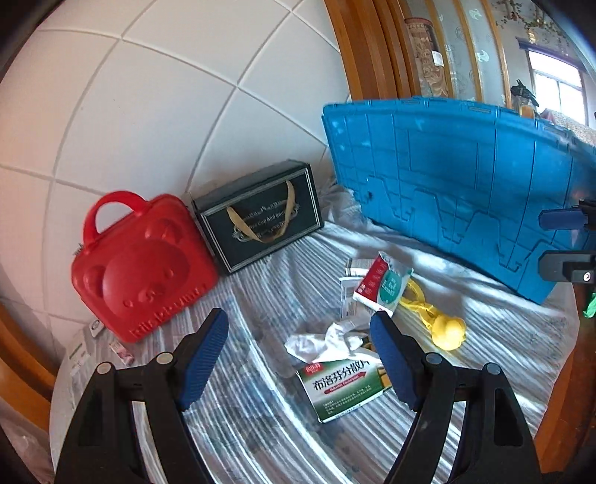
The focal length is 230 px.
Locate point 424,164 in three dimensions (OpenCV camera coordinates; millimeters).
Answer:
(204, -140, 306)

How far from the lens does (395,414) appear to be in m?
0.22

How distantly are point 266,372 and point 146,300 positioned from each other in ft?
0.84

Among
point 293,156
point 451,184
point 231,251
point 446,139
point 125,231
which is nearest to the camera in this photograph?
point 446,139

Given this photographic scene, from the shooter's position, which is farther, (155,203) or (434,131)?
(155,203)

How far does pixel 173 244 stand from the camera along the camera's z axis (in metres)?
0.38

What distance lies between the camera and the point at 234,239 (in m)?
0.49

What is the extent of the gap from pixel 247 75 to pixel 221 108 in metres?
0.14

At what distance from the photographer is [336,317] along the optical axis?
0.37 metres

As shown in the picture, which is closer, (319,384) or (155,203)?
(319,384)

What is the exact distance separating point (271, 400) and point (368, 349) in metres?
0.15

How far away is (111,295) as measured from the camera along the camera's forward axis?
31.7cm

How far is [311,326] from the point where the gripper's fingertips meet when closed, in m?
0.26

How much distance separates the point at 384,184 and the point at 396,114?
0.14m

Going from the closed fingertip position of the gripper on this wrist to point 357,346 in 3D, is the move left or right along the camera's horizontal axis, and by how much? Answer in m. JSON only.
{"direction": "right", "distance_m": 0.083}

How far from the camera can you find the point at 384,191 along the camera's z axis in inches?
16.53

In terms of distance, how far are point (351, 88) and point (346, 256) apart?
2.211 ft

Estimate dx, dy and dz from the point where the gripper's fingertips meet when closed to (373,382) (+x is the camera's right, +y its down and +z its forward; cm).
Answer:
(9.8, 13.3, 11.7)

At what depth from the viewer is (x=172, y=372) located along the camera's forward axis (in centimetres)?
6.7

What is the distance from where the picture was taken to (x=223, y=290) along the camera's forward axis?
19.31 inches

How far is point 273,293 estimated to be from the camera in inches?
17.75

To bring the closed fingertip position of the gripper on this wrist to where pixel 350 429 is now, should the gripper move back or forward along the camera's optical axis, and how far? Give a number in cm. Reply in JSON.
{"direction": "forward", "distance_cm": 8.9}

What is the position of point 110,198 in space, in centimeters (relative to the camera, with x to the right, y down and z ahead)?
(-33.7, -9.7, 30.4)

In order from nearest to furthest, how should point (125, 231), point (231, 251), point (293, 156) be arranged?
point (125, 231)
point (231, 251)
point (293, 156)

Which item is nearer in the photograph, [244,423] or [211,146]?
[244,423]

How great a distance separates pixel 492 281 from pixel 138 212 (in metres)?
0.67

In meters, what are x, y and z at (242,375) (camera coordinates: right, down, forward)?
(-0.084, 0.195, 0.316)
